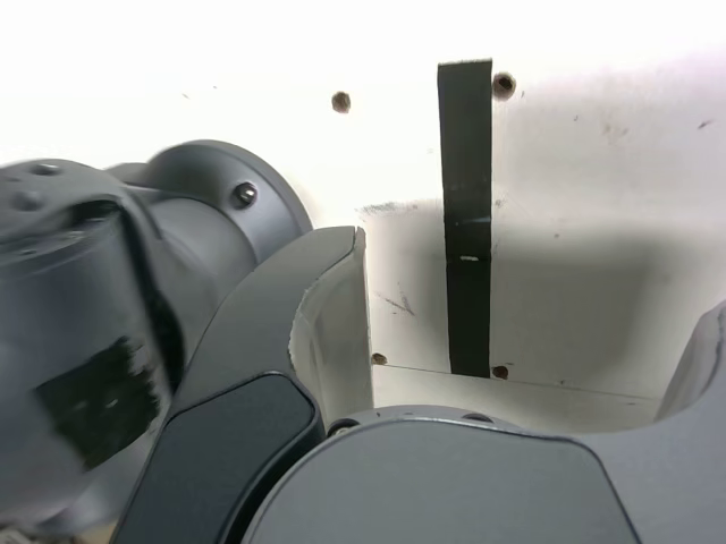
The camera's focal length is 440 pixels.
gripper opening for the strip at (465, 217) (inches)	0.8
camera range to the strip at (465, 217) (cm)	19.1
